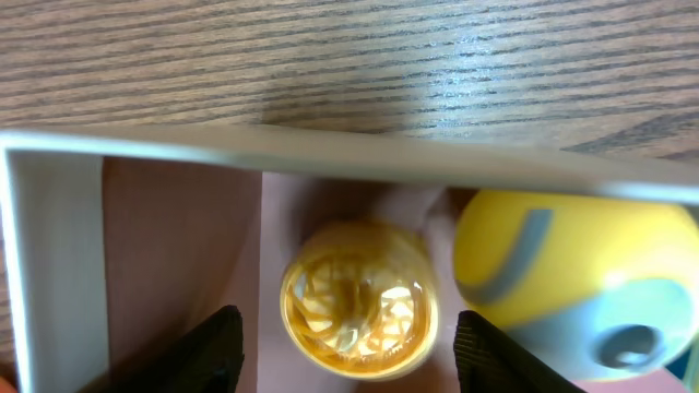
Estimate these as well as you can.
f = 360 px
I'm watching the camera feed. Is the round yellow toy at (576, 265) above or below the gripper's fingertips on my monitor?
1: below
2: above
2: above
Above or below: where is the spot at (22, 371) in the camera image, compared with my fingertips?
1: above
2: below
2: below
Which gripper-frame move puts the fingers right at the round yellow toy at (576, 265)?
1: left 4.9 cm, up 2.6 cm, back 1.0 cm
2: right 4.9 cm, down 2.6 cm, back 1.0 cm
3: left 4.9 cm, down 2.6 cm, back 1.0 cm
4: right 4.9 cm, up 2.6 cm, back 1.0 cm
4: right 4.9 cm, up 2.6 cm, back 1.0 cm
